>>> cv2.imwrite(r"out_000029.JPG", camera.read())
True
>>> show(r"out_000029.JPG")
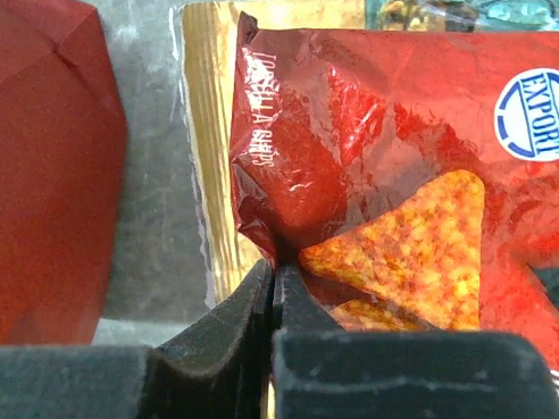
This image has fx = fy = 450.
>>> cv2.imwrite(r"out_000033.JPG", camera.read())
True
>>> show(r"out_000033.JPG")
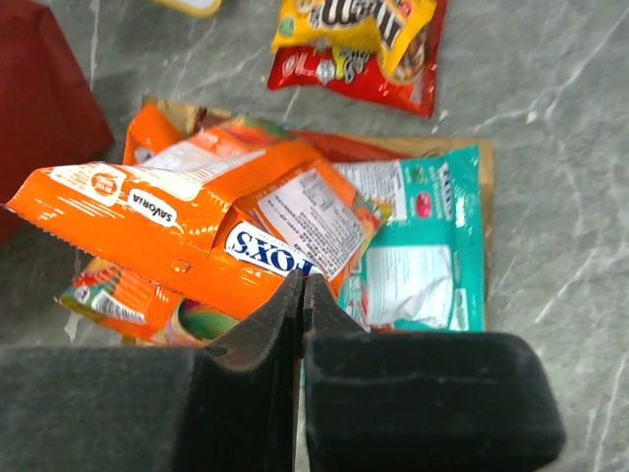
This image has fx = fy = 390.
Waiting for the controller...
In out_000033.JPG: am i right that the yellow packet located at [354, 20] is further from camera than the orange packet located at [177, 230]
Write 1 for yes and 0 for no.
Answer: 1
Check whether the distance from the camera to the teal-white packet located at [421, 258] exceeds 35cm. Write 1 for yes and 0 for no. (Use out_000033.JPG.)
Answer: 0
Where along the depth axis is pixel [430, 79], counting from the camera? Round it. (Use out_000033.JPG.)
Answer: 32cm
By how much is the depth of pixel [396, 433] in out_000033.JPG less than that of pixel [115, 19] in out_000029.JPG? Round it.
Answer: 28cm
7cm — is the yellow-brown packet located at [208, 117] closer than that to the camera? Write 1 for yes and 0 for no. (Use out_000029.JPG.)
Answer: 0
